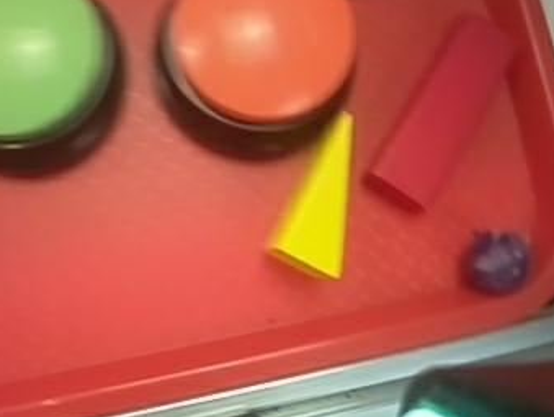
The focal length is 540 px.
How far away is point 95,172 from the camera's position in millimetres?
229

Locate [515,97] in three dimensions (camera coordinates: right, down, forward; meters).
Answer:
(0.113, -0.052, 0.272)

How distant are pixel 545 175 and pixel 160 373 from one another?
0.196 m

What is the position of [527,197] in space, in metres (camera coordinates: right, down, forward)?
(0.117, -0.005, 0.266)

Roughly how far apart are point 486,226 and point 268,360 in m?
0.120

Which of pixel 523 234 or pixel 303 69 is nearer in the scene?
pixel 303 69

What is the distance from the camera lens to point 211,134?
22.7 centimetres

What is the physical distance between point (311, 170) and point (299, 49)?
0.048 m

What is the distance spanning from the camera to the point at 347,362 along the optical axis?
0.223 meters

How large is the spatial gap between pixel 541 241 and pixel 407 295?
0.067 meters

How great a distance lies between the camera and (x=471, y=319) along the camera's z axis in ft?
0.773

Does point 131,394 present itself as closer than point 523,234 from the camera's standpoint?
Yes

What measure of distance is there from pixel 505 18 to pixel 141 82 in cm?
17.6

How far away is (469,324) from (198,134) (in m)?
0.140

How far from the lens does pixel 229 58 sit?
0.212 meters

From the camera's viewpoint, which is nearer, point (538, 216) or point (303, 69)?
point (303, 69)

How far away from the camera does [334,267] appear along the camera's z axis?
0.211 metres

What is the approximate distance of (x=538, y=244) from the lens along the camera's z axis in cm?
25.7

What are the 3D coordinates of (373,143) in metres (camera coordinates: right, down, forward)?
(0.044, -0.030, 0.256)

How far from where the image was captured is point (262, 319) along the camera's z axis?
232 millimetres

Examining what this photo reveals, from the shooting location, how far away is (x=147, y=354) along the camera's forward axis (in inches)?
8.65
